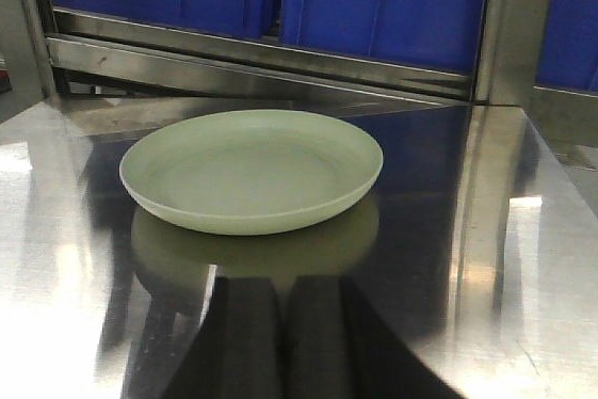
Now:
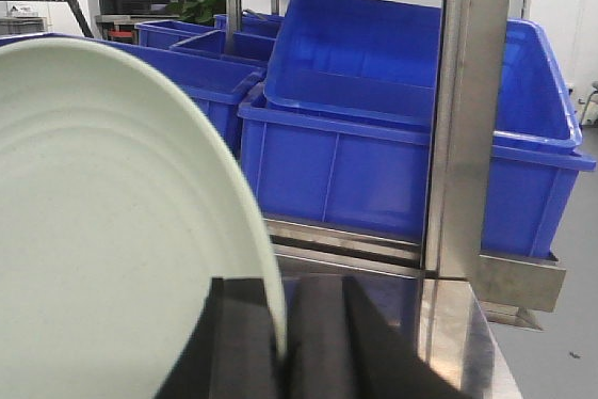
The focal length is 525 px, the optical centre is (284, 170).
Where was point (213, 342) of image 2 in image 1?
on the gripper
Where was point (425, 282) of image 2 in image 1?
[475, 108]
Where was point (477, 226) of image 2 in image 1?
[535, 45]
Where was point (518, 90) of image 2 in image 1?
out of view
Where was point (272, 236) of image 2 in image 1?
[315, 69]
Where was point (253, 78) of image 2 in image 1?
out of view
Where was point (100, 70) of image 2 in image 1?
out of view
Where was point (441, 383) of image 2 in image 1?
on the gripper
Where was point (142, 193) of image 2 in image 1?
out of view
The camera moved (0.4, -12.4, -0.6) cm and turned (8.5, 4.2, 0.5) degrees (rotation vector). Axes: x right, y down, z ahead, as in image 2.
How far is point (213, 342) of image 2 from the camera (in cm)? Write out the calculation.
Match in image 1: it moves with the camera, so can't triangulate
Depth ≈ 8.8 cm
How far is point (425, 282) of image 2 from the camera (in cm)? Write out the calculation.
Match in image 1: (475, 108)
Lens distortion: small
Corrected for the turn = (475, 108) rotated by (-8.5, -4.2, -0.5) degrees = (431, 185)
Parallax in y = 185 - 282 = -97 px
Pixels from centre = 185 - 170 = 15 px
Depth = (focal length * move down - pixels from centre * move ahead) / parallax = (525 * (-12.4) - 15 * (-0.6)) / (-97) = (-6510 - (-9)) / (-97) = -6501 / (-97) = 67.0 cm
